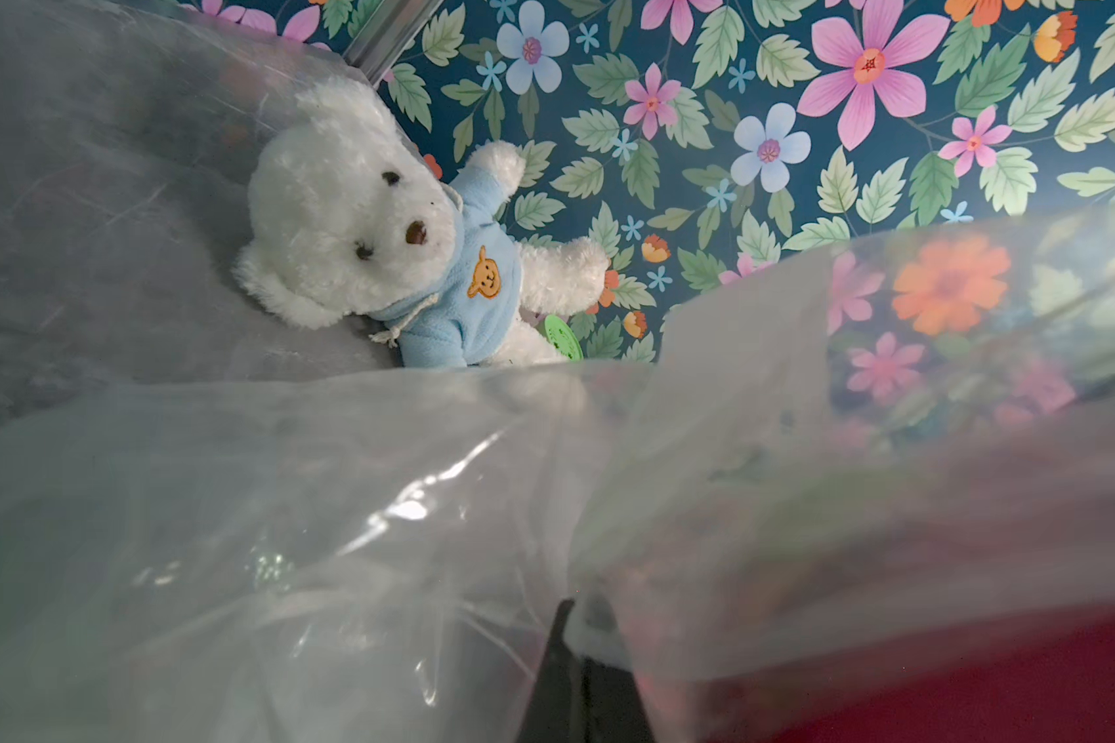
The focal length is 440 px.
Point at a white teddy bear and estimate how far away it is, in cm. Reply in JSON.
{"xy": [373, 240], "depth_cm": 27.1}
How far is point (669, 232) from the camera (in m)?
0.58
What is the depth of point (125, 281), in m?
0.22
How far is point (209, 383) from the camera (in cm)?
23.1
